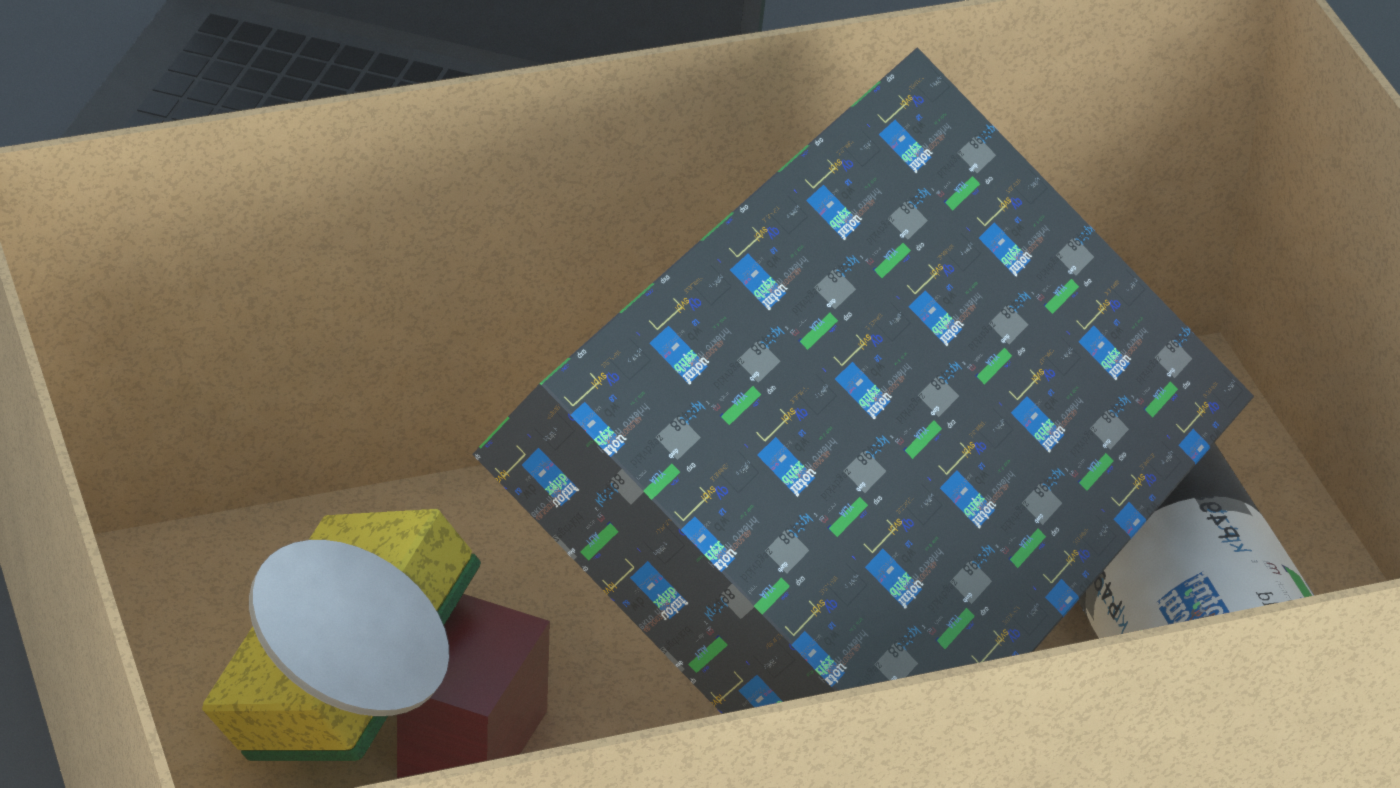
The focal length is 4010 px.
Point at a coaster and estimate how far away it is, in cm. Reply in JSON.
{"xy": [348, 628], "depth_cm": 161.2}
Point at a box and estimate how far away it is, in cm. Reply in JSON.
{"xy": [869, 415], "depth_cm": 157.5}
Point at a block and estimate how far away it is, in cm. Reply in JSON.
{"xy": [480, 691], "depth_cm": 165.6}
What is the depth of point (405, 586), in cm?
164.4
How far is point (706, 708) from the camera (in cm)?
173.0
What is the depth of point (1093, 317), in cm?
166.9
